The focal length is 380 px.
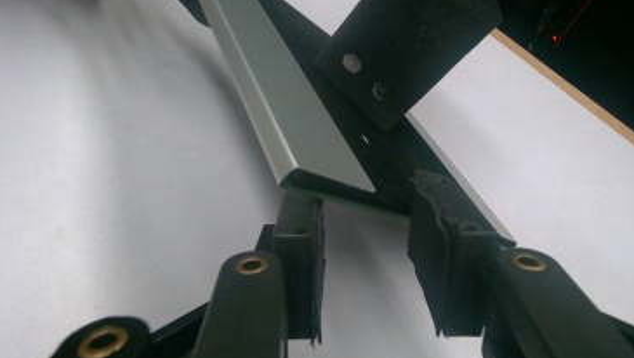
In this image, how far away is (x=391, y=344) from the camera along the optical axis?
0.472 feet

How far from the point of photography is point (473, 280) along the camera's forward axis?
0.073 metres

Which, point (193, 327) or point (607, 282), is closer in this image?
point (193, 327)

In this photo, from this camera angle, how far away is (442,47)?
140 mm

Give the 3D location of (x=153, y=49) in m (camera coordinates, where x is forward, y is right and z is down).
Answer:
(0.227, -0.096, -0.077)

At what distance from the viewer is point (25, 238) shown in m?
0.135

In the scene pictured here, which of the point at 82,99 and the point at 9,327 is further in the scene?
the point at 82,99

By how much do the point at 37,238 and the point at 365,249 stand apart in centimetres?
12.5

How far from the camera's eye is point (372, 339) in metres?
0.143

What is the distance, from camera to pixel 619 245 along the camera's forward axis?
0.223 meters

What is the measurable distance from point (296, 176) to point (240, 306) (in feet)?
0.096

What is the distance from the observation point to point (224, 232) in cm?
15.7

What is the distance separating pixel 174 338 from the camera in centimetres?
6.2

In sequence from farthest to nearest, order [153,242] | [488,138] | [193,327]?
[488,138] > [153,242] > [193,327]

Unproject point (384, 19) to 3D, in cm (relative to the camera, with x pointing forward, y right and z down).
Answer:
(13.9, 2.5, -5.9)

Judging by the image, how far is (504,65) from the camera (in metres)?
0.367

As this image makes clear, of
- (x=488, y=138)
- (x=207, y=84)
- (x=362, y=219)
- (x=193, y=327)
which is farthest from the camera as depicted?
(x=488, y=138)

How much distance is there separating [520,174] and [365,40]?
162 mm

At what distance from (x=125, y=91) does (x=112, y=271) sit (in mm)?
102

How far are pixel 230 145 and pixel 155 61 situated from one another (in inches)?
2.98

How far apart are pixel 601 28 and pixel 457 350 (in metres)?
1.841

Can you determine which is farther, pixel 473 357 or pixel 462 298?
pixel 473 357

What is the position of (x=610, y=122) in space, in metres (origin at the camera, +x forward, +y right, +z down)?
(0.397, 0.325, -0.062)
